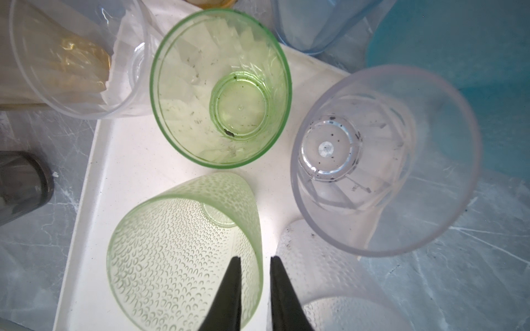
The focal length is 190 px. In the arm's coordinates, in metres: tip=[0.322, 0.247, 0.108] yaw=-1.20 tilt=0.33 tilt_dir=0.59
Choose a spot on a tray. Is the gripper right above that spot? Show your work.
Tray: at (129, 149)
Where the gripper would land: (256, 266)
Gap right in the image: about -0.132 m
Gap up in the image: about 0.047 m
Image right, in the arm's axes = (cos(yaw), sin(yaw)) = (cos(-1.20), sin(-1.20)) = (0.362, -0.932)
Image up, in the arm's axes = (-sin(yaw), cos(yaw)) = (0.932, 0.362)
Move = gap right * image right + gap up * image up = -0.132 * (0.362, -0.932) + 0.047 * (0.932, 0.362) = (-0.004, 0.140) m
New position = tip + move = (0.322, 0.247) + (-0.004, 0.140) = (0.318, 0.387) m
Length of the move = sqrt((-0.004)^2 + 0.140^2) = 0.140 m
Lined up (within 0.02 m)? 0.140 >= 0.02, so no
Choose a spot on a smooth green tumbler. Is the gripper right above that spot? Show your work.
Smooth green tumbler: at (221, 85)
Where the gripper would land: (256, 266)
Gap right in the image: about -0.037 m
Gap up in the image: about 0.100 m
Image right, in the arm's axes = (cos(yaw), sin(yaw)) = (cos(-1.20), sin(-1.20)) = (0.362, -0.932)
Image up, in the arm's axes = (-sin(yaw), cos(yaw)) = (0.932, 0.362)
Move = gap right * image right + gap up * image up = -0.037 * (0.362, -0.932) + 0.100 * (0.932, 0.362) = (0.080, 0.071) m
New position = tip + move = (0.322, 0.247) + (0.080, 0.071) = (0.402, 0.318) m
Length of the move = sqrt(0.080^2 + 0.071^2) = 0.107 m
Lined up (within 0.02 m)? 0.107 >= 0.02, so no
